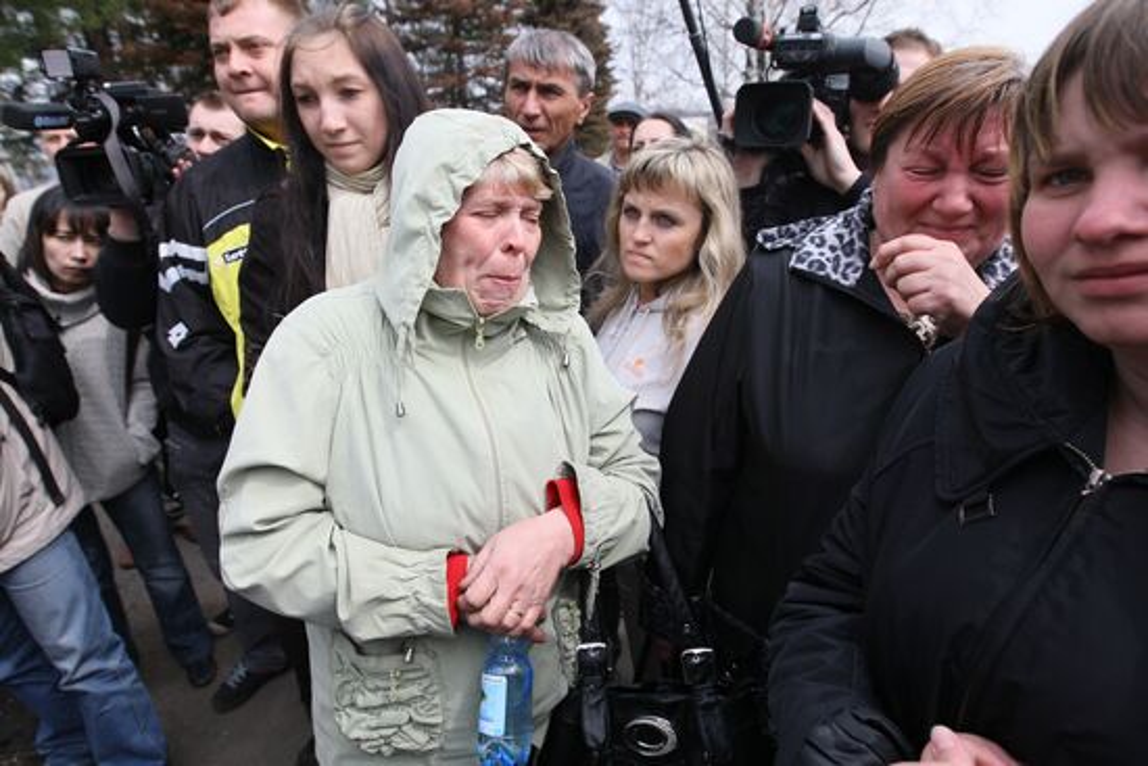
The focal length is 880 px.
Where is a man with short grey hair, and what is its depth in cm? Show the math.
Position in the image: (556, 120)
Endpoints: (535, 30), (595, 257)
Span in the image = √((595 − 535)² + (257 − 30)²) = 235 px
True span ≈ 47.5 cm
Depth = focal length × true span ÷ span in the image = 880 × 47.5 ÷ 235 = 177.9 cm
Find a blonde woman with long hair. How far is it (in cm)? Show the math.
Position in the image: (664, 268)
Endpoints: (643, 447), (685, 138)
Span in the image = √((685 − 643)² + (447 − 138)²) = 312 px
True span ≈ 49.1 cm
Depth = focal length × true span ÷ span in the image = 880 × 49.1 ÷ 312 = 138.5 cm
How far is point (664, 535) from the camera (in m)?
1.102
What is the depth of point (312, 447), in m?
0.899
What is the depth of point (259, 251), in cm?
120.5
